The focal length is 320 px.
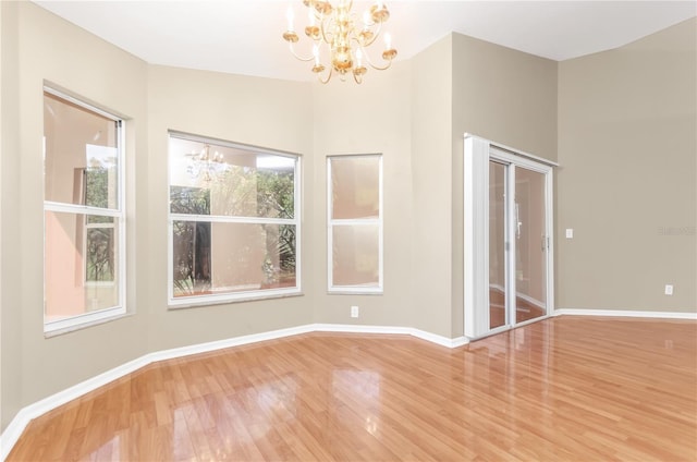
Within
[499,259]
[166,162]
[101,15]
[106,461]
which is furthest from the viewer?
[499,259]

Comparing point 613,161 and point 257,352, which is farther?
point 613,161

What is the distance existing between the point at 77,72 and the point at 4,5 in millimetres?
563

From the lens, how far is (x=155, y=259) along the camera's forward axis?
312 centimetres

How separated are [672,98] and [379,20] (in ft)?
14.5

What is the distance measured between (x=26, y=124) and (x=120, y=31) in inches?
45.1

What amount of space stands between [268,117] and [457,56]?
2.15 m

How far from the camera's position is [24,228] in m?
2.12

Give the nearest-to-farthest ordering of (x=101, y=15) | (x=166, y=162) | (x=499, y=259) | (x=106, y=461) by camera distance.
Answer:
(x=106, y=461) → (x=101, y=15) → (x=166, y=162) → (x=499, y=259)

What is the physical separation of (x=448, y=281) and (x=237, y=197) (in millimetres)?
2465

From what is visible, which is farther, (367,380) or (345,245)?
(345,245)

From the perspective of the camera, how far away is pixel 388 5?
279 cm

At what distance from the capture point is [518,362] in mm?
2879

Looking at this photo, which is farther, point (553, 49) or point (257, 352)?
point (553, 49)

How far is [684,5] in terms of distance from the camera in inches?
135

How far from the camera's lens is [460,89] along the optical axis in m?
3.38

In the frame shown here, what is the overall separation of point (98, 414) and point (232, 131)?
2.70 metres

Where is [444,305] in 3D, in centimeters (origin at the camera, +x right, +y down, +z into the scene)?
(101, 78, 336)

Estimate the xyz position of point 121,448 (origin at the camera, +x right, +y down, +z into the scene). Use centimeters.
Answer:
(-124, 119, 176)

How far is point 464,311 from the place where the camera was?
134 inches

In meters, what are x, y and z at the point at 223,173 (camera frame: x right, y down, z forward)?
(-1.38, -0.63, 3.55)

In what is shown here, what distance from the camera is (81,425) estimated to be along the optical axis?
2008 millimetres

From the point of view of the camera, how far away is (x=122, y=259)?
2945mm
